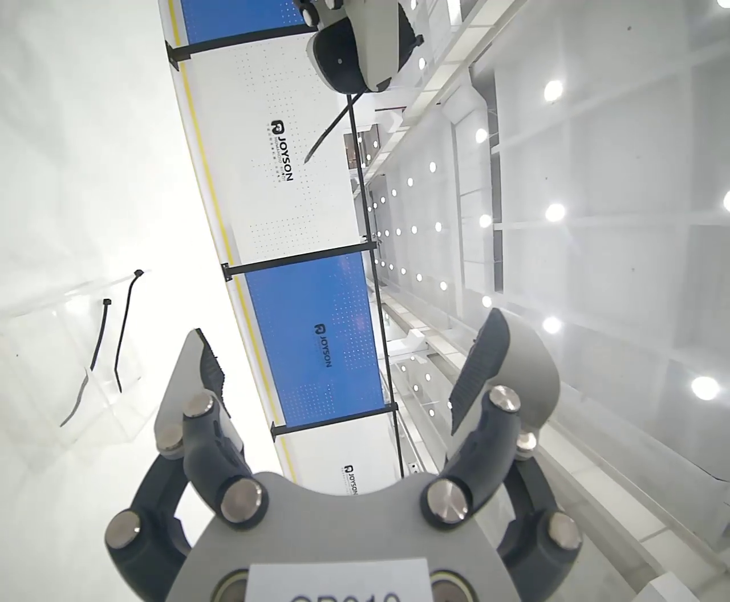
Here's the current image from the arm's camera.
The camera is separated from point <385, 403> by 241.2 cm.
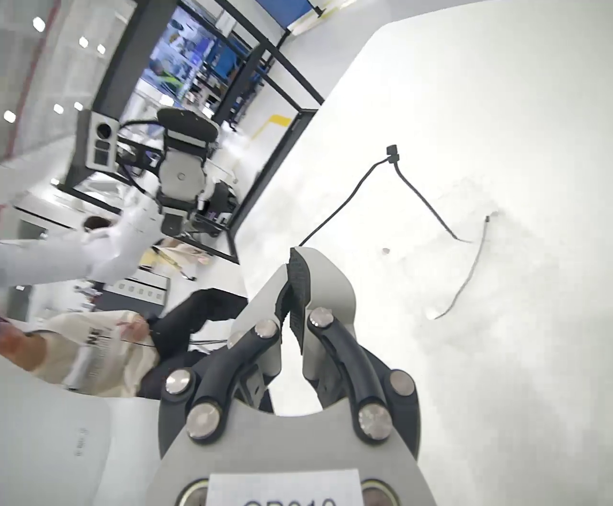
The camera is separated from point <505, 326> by 15.6 cm.
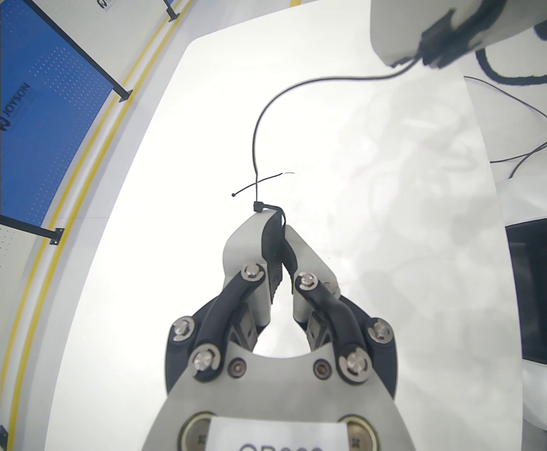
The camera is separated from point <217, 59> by 46.2 cm.
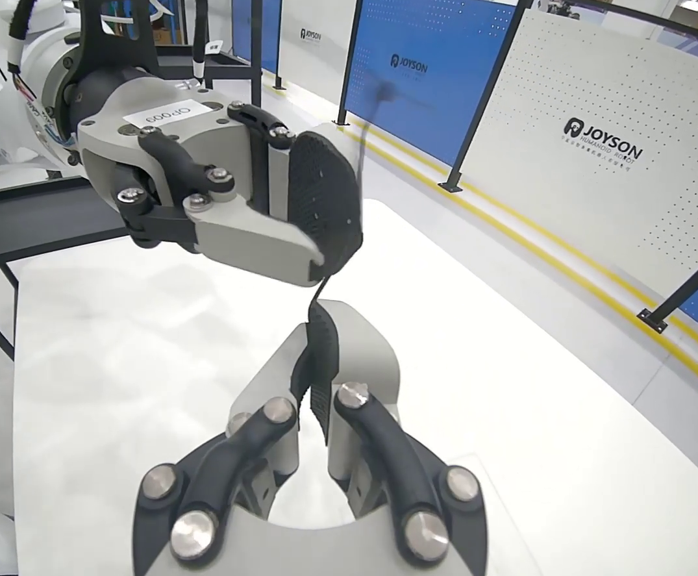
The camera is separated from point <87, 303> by 33.0 cm.
